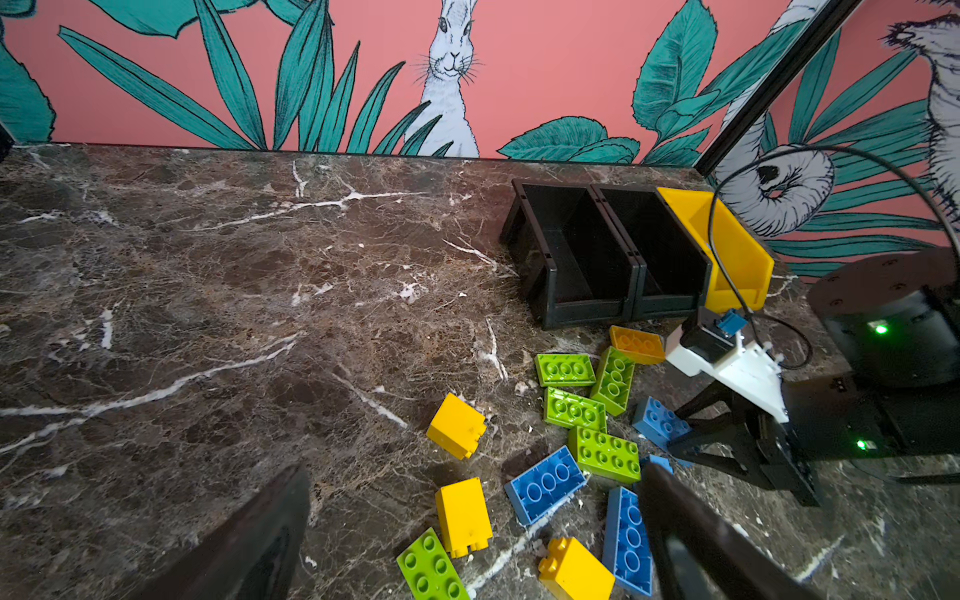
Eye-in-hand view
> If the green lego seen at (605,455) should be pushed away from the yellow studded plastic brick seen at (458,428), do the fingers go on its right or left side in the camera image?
left
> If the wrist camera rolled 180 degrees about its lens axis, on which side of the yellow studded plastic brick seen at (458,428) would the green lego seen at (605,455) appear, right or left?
left
